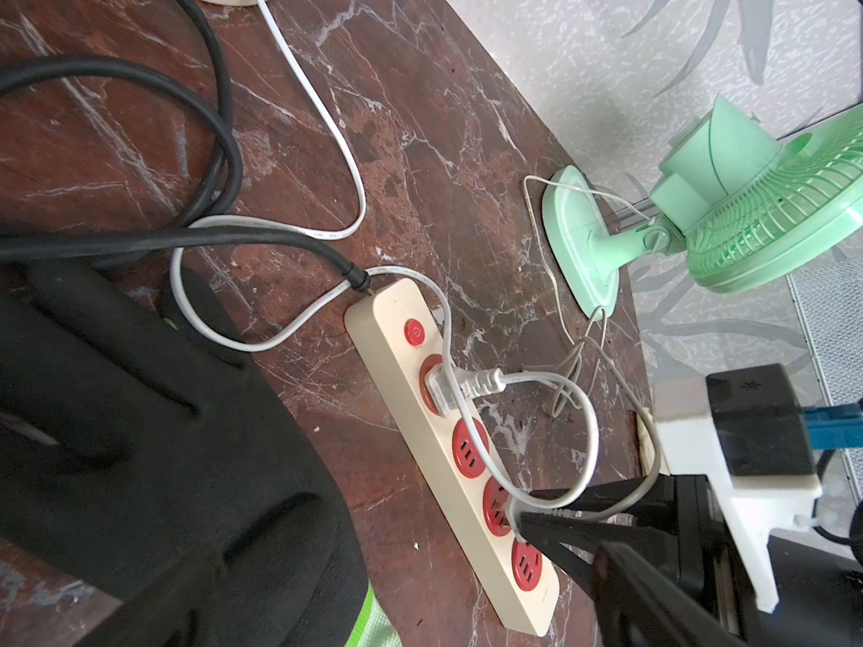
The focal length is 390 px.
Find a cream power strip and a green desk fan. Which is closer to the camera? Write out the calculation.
Cream power strip: at (390, 322), depth ≈ 22.9 cm
Green desk fan: at (760, 203), depth ≈ 40.2 cm
Comparison: 22.9 < 40.2
Closer: cream power strip
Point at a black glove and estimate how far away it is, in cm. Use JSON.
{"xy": [185, 461], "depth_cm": 15.1}
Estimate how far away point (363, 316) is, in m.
0.23
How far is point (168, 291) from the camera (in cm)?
16.2
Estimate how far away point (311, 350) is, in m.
0.22
